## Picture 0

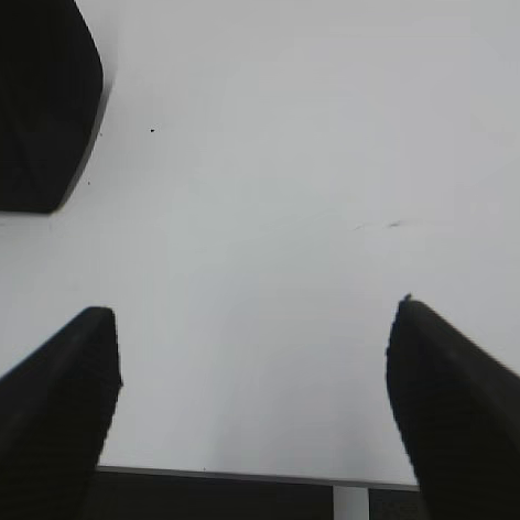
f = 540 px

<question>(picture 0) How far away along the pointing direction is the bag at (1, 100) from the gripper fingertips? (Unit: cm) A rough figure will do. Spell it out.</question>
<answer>Twenty-five centimetres.</answer>
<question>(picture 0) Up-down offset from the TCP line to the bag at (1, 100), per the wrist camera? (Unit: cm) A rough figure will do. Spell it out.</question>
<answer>One centimetre up.</answer>
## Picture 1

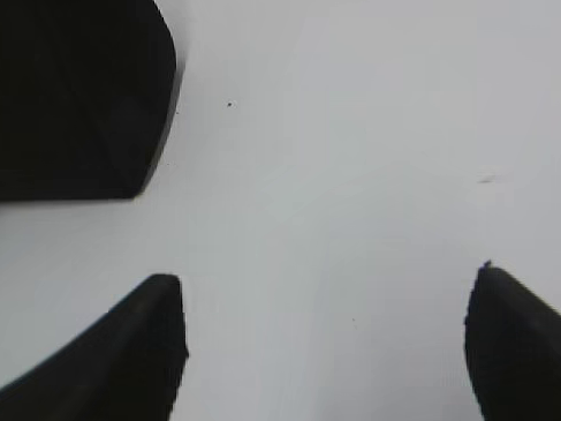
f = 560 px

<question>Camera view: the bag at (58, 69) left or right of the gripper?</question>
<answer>Left.</answer>
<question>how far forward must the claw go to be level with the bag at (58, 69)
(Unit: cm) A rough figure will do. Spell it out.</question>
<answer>Twenty-four centimetres.</answer>
